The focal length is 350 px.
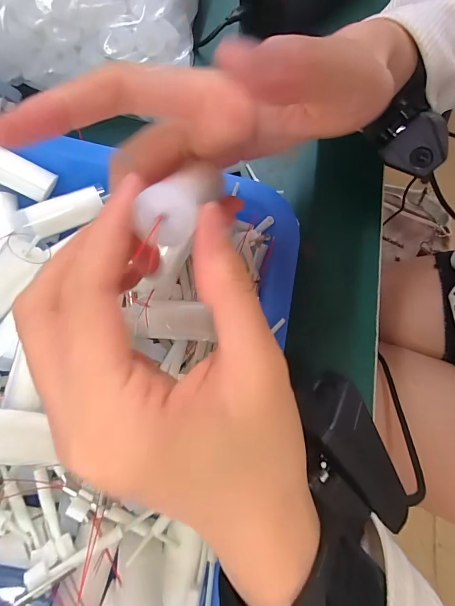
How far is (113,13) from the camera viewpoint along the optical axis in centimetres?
19.5

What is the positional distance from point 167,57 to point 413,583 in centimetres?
30.9

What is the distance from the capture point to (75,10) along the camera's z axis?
193mm

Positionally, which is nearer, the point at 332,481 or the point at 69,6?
the point at 332,481

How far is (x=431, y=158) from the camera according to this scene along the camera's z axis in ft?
0.580

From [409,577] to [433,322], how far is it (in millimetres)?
319

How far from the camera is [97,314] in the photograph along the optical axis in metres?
0.100

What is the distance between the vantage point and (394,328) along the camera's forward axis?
42.3cm

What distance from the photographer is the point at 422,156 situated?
0.180 m

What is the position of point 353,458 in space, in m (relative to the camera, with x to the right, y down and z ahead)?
(0.055, 0.062, 0.167)

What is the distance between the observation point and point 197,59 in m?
0.264

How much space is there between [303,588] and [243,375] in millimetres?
70

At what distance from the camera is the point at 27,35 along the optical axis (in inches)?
7.88

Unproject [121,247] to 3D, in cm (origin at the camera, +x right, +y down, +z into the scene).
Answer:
(-3.1, -1.9, 10.6)

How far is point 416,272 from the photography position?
1.385ft

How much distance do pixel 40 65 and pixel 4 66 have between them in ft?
0.078

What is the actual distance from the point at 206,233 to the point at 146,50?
7.31 inches

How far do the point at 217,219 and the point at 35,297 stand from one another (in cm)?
6.1

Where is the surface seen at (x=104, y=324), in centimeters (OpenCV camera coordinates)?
(-3.3, 0.3, 10.0)
